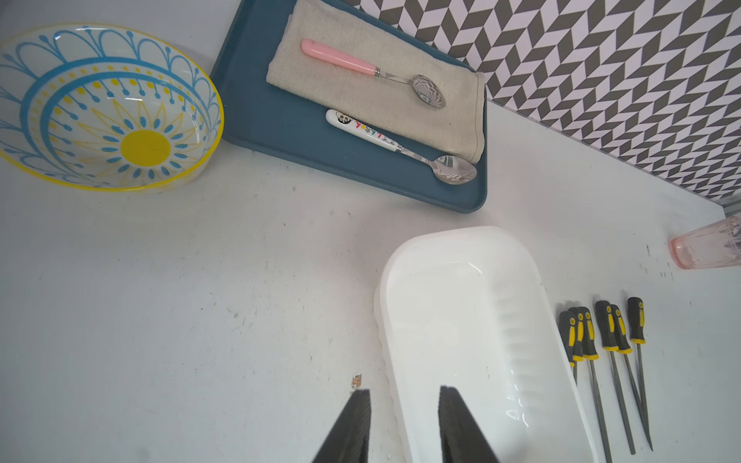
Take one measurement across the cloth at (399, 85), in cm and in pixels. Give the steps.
Real size: about 27.4 cm
Edges: (283, 36), (482, 121)
Apparent size = sqrt((482 - 283)^2 + (121 - 36)^2) = 216 px
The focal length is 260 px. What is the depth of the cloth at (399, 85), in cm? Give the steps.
Depth = focal length * real size / apparent size = 260 * 27.4 / 216 = 33.0 cm
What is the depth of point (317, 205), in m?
0.277
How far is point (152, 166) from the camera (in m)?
0.232
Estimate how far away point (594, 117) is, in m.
0.448
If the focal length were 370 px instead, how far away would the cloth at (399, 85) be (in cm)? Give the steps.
Depth = focal length * real size / apparent size = 370 * 27.4 / 216 = 46.9 cm
